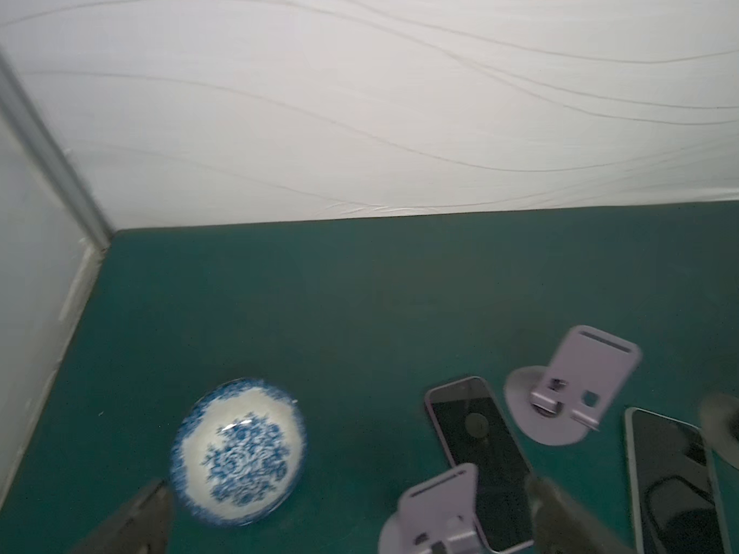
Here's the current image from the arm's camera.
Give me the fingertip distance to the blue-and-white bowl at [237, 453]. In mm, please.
about 299mm

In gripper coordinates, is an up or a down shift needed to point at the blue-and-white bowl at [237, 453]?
down

